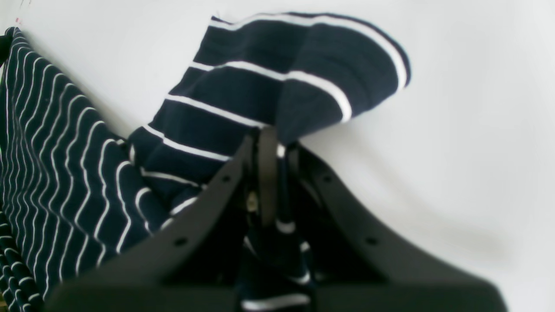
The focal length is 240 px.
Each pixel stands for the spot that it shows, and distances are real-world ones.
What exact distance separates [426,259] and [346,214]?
0.02 m

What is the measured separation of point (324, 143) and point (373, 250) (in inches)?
2.63

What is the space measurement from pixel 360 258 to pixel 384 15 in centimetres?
11.2

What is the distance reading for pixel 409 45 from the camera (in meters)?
0.10

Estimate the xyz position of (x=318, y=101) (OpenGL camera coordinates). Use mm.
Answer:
(16, 22, -95)

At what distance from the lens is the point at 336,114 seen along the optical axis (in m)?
0.10

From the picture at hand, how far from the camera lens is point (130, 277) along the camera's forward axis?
0.05 metres

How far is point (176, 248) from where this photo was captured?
56 millimetres

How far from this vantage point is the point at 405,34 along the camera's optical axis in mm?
107

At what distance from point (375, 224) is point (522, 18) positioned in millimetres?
102

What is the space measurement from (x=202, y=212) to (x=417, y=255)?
0.06m

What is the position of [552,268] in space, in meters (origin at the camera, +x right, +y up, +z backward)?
(0.094, -0.038, -0.079)

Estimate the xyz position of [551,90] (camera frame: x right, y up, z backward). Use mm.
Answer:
(97, 23, -82)

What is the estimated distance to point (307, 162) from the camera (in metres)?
0.09

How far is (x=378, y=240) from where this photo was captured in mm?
59

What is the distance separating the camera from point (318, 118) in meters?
0.10

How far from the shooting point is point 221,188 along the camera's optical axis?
0.259 ft

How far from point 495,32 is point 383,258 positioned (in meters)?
0.10
